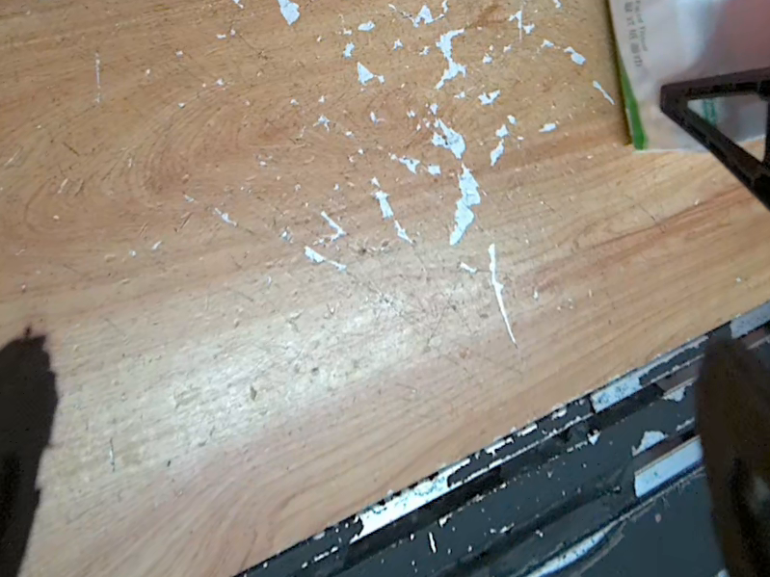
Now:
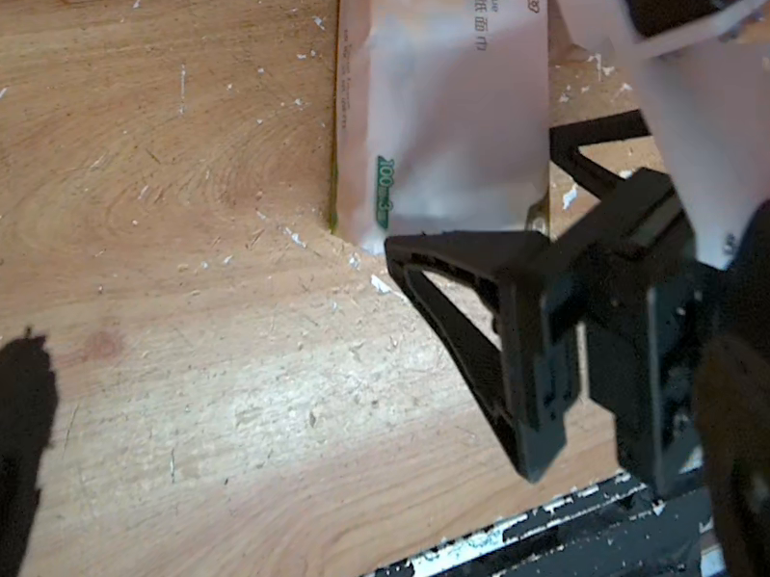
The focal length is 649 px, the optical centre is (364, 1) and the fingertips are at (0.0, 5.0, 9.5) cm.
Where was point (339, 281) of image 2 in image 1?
[272, 256]
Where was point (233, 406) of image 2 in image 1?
[171, 389]
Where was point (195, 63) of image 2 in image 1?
[109, 50]
